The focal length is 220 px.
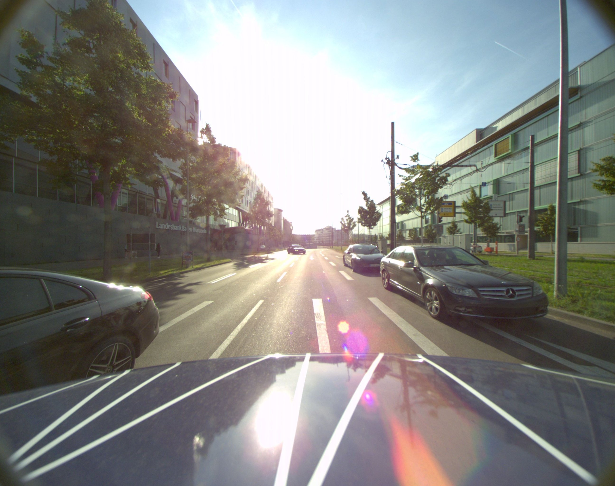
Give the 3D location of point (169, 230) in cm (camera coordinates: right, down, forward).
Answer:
(-1964, -207, 3053)

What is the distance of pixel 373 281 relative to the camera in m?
9.23

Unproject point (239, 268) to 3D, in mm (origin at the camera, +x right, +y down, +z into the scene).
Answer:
(-5025, 1656, 15795)

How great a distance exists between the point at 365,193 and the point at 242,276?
1533 cm

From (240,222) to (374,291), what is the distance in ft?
204

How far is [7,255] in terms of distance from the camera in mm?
14183

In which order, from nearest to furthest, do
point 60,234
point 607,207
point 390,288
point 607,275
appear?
point 390,288 → point 607,275 → point 60,234 → point 607,207

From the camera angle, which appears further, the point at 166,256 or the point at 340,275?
the point at 166,256

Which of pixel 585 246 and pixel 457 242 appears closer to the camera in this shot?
pixel 457 242

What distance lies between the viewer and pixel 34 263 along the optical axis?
1555 cm

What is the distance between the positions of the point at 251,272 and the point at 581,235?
4499 cm

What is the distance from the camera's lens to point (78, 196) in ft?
66.3

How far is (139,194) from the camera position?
26989 millimetres

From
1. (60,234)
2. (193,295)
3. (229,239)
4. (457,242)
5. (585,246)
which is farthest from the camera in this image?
(229,239)

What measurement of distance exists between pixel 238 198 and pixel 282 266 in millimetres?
9214

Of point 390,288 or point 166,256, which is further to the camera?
point 166,256

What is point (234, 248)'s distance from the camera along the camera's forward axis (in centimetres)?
5727

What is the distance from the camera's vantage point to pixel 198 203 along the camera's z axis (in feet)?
68.7

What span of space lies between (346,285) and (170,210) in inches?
1258

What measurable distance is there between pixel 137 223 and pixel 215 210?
12.2m

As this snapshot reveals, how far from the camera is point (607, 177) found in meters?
11.0

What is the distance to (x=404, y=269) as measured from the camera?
5.47m

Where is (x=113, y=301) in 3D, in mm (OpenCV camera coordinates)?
(-2435, 697, 2696)
